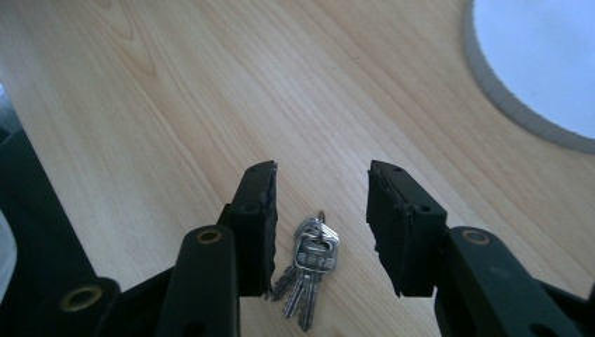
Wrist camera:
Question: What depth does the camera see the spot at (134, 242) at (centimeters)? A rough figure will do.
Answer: 19 cm

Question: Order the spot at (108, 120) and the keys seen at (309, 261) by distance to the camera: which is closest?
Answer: the keys seen at (309, 261)

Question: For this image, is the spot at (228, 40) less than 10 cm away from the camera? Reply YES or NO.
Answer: NO

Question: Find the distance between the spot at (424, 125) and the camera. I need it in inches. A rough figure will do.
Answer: 8 in

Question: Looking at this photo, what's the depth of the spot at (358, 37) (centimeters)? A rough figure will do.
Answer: 22 cm

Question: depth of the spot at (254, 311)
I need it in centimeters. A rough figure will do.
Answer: 18 cm

